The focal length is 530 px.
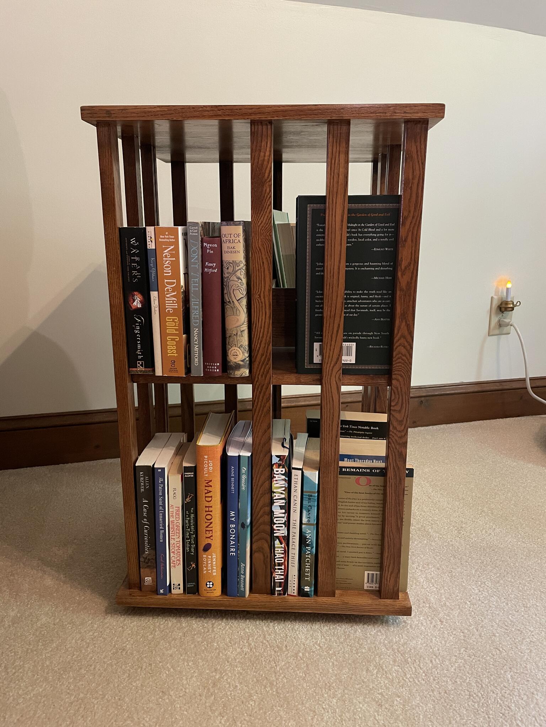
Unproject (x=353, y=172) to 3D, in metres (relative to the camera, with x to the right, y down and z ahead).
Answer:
(0.27, -0.64, 1.76)

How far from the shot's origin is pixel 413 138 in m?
0.85

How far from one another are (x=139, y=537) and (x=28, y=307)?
90 cm

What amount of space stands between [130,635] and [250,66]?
1.54 meters

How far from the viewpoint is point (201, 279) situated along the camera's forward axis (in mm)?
912

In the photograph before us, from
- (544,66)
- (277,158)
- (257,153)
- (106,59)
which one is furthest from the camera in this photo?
(544,66)

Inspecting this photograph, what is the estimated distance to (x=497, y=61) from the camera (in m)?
1.81

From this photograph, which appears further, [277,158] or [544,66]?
[544,66]

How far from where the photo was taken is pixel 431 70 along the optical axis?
175 cm

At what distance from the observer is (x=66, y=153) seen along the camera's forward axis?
1.51m

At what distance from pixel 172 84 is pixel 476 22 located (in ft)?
3.43

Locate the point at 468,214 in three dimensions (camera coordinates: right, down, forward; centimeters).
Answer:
(71, -54, 192)

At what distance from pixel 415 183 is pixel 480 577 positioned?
831 mm

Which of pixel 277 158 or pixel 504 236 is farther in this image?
pixel 504 236

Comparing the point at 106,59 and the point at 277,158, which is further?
the point at 106,59

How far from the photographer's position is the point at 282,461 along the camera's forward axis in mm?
972

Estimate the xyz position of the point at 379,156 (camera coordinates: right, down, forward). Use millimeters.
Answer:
(249, -486, 1241)

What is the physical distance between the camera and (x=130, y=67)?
4.94 feet

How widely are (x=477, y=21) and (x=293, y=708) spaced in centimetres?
203

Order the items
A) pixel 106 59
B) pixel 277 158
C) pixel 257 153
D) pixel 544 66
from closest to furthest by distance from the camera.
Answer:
pixel 257 153 → pixel 277 158 → pixel 106 59 → pixel 544 66

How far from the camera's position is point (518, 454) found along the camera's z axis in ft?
5.87

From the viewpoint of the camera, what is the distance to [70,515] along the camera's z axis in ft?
4.53

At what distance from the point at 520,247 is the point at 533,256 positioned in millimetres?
71
